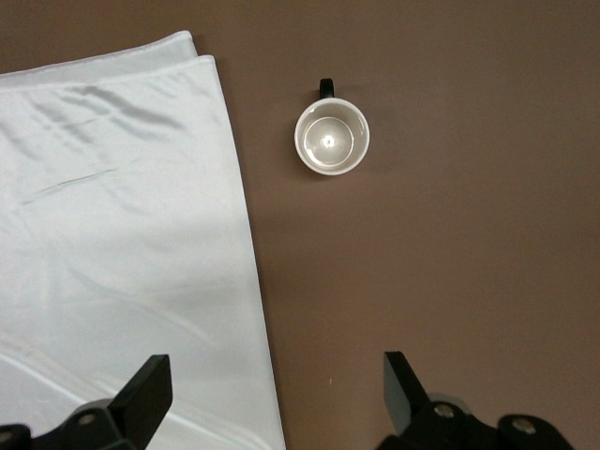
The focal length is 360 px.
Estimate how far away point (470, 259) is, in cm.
55.9
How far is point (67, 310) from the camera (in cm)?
58.7
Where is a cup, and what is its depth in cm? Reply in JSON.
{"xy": [332, 127], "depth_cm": 52.5}
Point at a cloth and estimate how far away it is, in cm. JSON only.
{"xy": [127, 264], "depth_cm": 57.3}
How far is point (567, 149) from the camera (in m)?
0.530
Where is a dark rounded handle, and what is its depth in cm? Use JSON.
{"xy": [325, 89], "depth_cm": 48.6}
